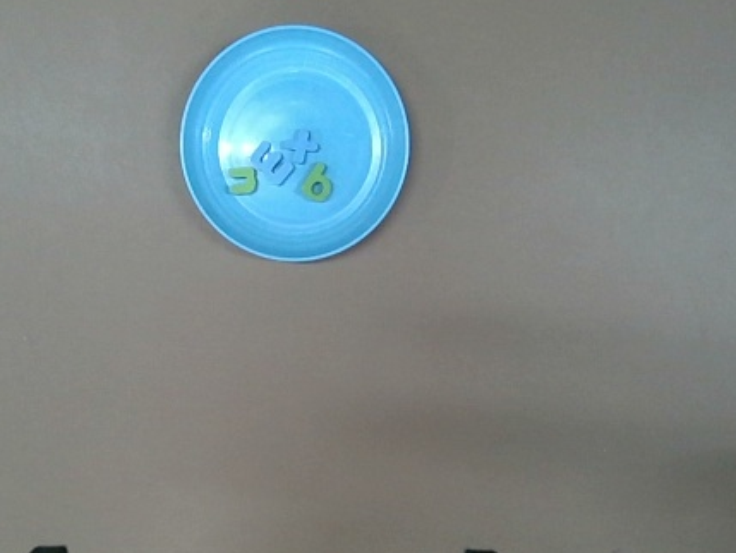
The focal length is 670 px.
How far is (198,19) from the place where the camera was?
59.3cm

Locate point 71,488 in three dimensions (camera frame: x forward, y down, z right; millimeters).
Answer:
(618, 209, -294)

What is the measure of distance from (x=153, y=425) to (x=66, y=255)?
0.593ft

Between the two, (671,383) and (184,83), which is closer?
(184,83)

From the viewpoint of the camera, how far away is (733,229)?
0.654 meters

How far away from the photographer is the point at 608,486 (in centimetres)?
66.7

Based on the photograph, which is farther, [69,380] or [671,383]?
[671,383]

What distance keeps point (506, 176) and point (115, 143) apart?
0.357 metres

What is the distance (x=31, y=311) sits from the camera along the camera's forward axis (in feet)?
1.970

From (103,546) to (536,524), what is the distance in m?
0.436

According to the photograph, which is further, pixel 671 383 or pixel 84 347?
pixel 671 383

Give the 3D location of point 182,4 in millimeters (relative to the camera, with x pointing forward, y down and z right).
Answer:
(591, -238, -163)

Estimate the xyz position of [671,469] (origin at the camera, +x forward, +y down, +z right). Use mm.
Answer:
(670, 192, 300)

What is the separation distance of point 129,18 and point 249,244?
0.224 metres

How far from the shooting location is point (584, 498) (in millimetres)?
665

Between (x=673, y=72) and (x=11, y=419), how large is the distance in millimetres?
695

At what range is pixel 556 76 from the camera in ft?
2.055

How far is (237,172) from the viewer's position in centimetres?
60.1

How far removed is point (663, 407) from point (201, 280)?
1.515ft

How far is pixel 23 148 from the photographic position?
587 millimetres

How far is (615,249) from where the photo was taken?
645mm
